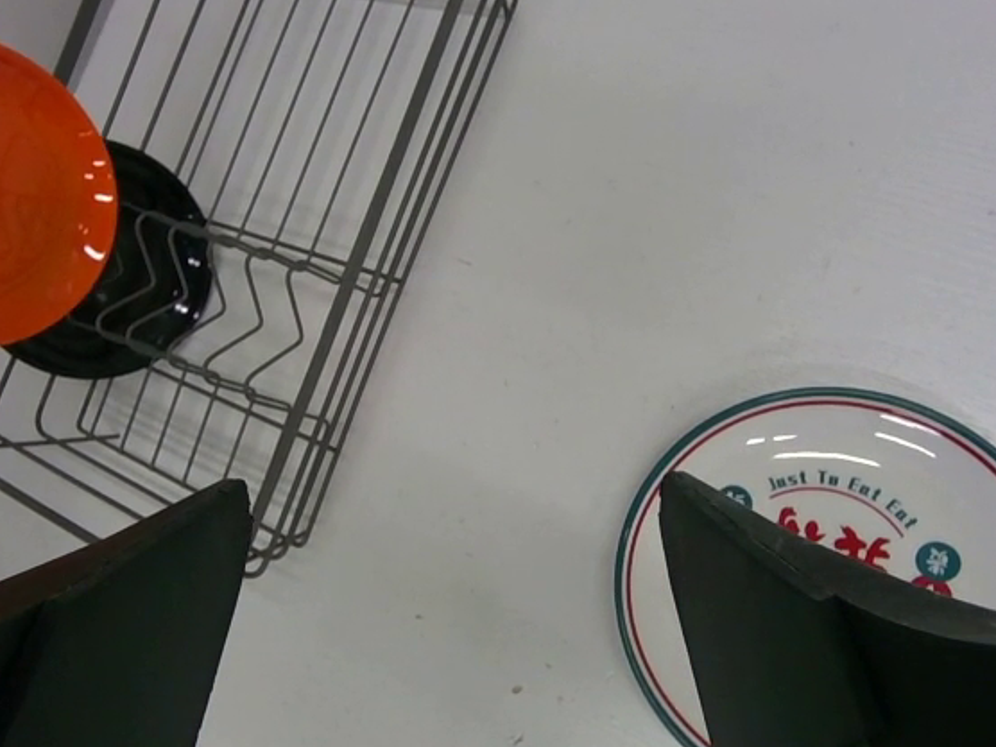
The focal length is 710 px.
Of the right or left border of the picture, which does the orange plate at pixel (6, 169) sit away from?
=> Right
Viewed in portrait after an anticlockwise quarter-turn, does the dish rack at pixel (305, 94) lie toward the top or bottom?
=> Bottom
